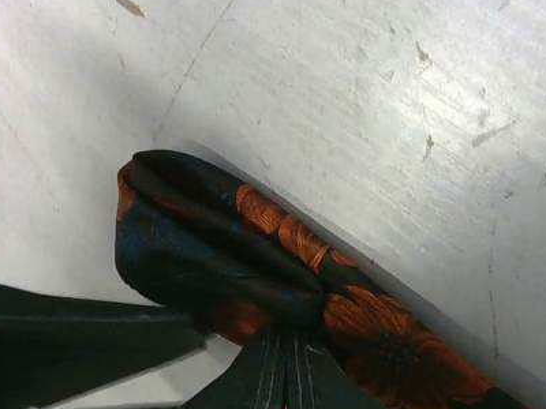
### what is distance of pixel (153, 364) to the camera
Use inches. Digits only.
5.9

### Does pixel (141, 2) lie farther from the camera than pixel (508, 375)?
Yes

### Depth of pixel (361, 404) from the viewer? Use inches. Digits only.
3.3

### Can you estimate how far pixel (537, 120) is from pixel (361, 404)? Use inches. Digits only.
2.3

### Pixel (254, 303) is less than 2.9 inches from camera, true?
No

